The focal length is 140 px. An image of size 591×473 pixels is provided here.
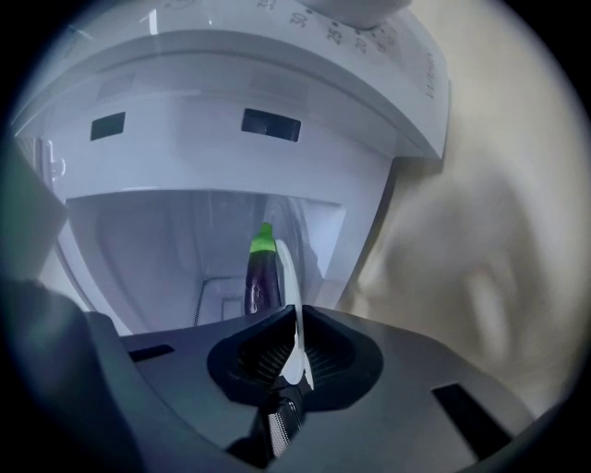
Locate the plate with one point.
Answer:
[288,276]

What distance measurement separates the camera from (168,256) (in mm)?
197

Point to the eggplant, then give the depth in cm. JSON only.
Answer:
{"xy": [260, 274], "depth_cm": 14.1}

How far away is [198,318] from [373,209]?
0.361m

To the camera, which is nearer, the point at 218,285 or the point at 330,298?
the point at 330,298

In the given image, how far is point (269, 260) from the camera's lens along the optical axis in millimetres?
145

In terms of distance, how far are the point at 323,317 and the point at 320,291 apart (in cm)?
3.7

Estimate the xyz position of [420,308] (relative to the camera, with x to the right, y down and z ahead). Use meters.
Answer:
(0.088, 0.050, 0.074)

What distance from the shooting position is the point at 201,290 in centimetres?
30.3

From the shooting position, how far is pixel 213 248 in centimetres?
32.5

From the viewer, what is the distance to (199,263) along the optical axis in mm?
314

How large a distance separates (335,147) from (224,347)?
0.106 m

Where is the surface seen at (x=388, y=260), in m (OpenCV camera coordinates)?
(0.075, 0.018, 0.104)

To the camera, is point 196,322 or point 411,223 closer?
point 411,223

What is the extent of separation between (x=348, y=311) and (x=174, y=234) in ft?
1.020

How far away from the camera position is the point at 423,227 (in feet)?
0.254

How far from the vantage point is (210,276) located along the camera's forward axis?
1.125ft

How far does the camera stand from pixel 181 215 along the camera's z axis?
0.738 feet

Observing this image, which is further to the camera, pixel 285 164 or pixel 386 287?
pixel 386 287
